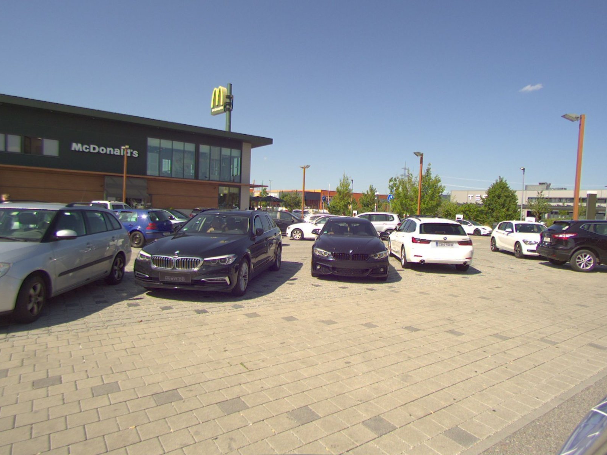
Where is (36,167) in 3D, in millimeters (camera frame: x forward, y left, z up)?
(30793, 21923, 4755)

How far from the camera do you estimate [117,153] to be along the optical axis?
3536cm

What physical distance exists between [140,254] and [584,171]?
18.0 m

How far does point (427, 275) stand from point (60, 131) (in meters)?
35.0

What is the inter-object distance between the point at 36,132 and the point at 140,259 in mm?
33406

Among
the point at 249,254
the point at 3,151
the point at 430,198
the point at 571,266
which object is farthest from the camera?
the point at 3,151

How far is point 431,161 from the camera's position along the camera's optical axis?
28.7 m

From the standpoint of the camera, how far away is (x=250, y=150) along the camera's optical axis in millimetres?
43531

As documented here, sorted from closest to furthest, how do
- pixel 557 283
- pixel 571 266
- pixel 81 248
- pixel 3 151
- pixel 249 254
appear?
pixel 81 248 → pixel 249 254 → pixel 557 283 → pixel 571 266 → pixel 3 151

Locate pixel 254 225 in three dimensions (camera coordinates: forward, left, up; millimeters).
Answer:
(8579, 1119, 58)

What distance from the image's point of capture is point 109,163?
35.2 m

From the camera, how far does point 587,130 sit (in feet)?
52.9

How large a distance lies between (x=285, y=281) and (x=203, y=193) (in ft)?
113

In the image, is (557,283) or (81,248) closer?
(81,248)

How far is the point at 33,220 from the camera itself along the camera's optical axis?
6.27 m

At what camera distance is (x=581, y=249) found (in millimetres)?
11538

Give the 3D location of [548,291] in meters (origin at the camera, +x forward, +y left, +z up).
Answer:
(7.90, -5.09, -1.29)

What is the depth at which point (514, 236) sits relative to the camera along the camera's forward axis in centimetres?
1548

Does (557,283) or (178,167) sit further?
(178,167)

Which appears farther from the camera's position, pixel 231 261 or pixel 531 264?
pixel 531 264

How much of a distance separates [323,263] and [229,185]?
35.5m

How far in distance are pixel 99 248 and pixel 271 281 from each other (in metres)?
3.26

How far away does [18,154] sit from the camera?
103 ft
